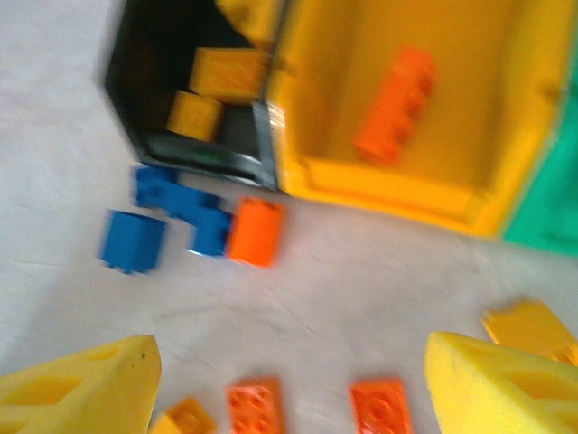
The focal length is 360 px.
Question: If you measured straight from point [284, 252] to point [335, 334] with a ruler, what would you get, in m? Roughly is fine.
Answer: 0.06

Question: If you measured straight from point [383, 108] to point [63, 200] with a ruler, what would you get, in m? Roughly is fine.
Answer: 0.29

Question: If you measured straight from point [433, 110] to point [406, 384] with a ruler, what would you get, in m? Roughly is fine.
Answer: 0.17

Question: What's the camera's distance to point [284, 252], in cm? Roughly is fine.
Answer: 25

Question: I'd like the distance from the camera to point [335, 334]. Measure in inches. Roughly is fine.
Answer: 9

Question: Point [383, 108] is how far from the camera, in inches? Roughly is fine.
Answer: 8

